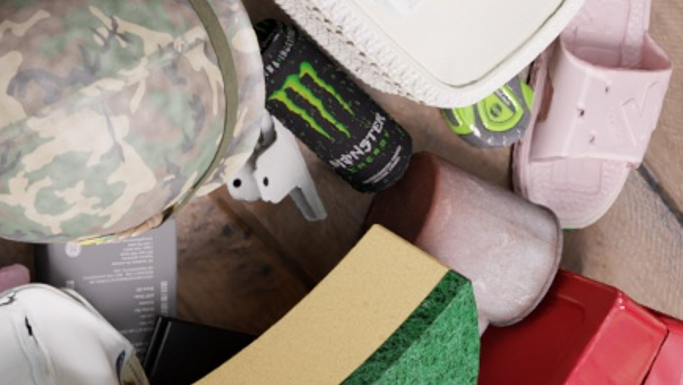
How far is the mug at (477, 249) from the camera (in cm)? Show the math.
Edge pixels: (404, 172), (544, 296)
Real size: about 12.6 cm
Size in the image = sqrt((544 - 404)^2 + (296 - 172)^2) = 187 px
Focal length: about 1450 px
Distance = focal length * real size / size in the image = 1450 * 12.6 / 187 = 97.7 cm
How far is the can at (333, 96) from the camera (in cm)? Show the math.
Edge pixels: (255, 28), (406, 171)
Real size: about 13.5 cm
Size in the image = sqrt((406 - 255)^2 + (171 - 28)^2) = 208 px
Distance = focal length * real size / size in the image = 1450 * 13.5 / 208 = 94.1 cm
